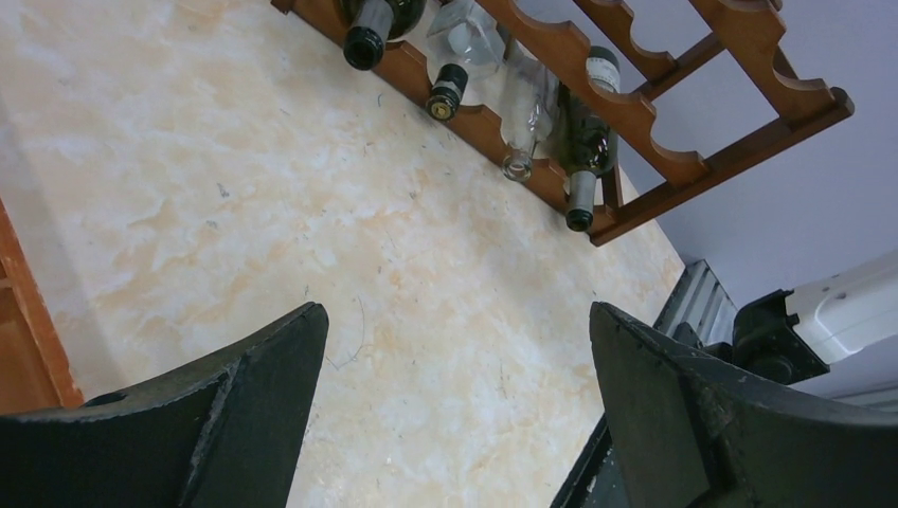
[request] Sharing only one half of the picture, right or left, which half would mostly leave out the wine rack @ (812, 106)?
[reply] left
[request] Say someone nudges the wine rack @ (812, 106) straight away from the middle of the picture. Would it slide right or left?
[reply] right
